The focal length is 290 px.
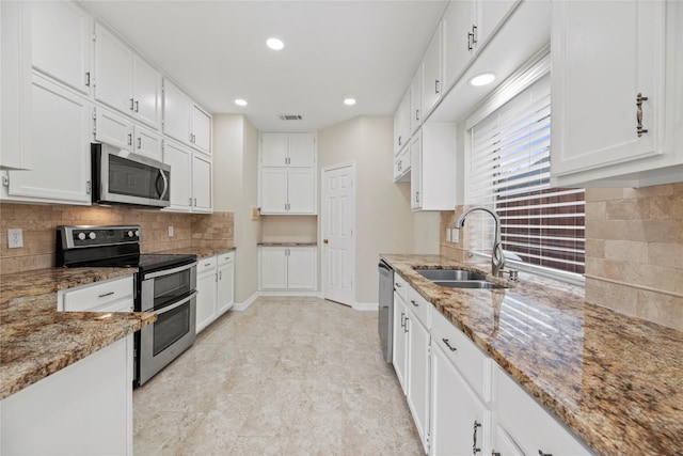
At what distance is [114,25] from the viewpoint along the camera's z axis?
2.24 metres

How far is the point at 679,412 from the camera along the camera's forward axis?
1.66 ft

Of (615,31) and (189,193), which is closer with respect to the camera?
(615,31)

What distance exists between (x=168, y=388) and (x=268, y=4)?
2.82 meters

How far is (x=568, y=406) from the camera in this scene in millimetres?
526

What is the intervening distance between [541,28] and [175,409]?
2.90m

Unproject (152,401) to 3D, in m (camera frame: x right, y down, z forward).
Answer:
(-1.29, 1.18, 2.00)

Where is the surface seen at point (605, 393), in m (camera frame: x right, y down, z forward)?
(0.51, 0.32, 0.56)

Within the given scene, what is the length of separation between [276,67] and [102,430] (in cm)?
291

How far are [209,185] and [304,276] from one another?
6.44ft

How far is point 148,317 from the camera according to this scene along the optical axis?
0.98m

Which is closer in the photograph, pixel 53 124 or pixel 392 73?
pixel 53 124

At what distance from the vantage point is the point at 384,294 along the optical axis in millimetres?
2508

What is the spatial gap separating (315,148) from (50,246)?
3430mm

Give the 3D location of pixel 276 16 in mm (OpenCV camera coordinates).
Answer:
(-468, -1531, 2133)

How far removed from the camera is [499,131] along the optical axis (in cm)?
204

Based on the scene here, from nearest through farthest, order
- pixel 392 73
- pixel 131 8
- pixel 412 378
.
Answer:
pixel 412 378
pixel 131 8
pixel 392 73

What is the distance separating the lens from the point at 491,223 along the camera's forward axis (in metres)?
2.32

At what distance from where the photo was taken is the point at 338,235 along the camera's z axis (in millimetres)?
4371

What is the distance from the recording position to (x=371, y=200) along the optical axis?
13.4 ft

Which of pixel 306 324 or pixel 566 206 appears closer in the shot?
pixel 566 206

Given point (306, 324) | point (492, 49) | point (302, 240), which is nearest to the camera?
point (492, 49)

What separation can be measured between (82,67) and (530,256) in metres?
3.20
